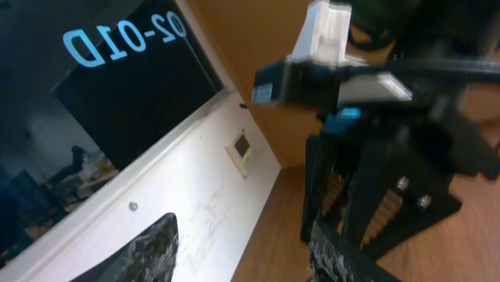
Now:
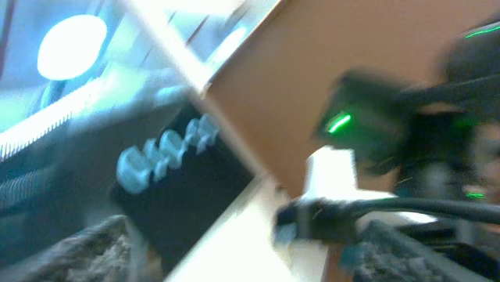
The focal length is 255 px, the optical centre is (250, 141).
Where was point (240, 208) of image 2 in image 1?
[201, 118]
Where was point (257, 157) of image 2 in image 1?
[224, 71]
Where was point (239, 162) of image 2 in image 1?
[205, 72]
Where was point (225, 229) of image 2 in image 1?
[183, 135]
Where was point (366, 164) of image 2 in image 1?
[361, 38]
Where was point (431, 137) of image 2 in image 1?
[441, 11]
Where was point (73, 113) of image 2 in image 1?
out of view
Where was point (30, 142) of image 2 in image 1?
out of view
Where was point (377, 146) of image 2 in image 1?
[380, 15]
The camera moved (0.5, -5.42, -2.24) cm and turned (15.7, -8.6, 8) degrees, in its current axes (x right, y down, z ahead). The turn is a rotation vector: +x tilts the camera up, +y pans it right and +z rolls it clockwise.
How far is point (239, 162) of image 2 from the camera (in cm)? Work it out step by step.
Same point in image 1: (205, 72)
Lens distortion: small
Corrected for the turn = (205, 72) rotated by (-15.7, 8.6, -8) degrees = (241, 148)
Disparity in y = 148 − 162 = -14 px
Pixels from centre = 148 − 141 = 7 px
Depth = (focal length × move down − pixels from centre × move ahead) / disparity = (255 × (-5.42) − 7 × (-2.24)) / (-14) = (-1382.1 − (-15.68)) / (-14) = -1366.42 / (-14) = 97.6 cm
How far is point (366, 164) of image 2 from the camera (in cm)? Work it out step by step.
Same point in image 1: (361, 38)
Lens distortion: small
Corrected for the turn = (361, 38) rotated by (-15.7, 8.6, -8) degrees = (388, 92)
Disparity in y = 92 − 164 = -72 px
Pixels from centre = 92 − 141 = -49 px
Depth = (focal length × move down − pixels from centre × move ahead) / disparity = (255 × (-5.42) − (-49) × (-2.24)) / (-72) = (-1382.1 − 109.76) / (-72) = -1491.86 / (-72) = 20.7 cm
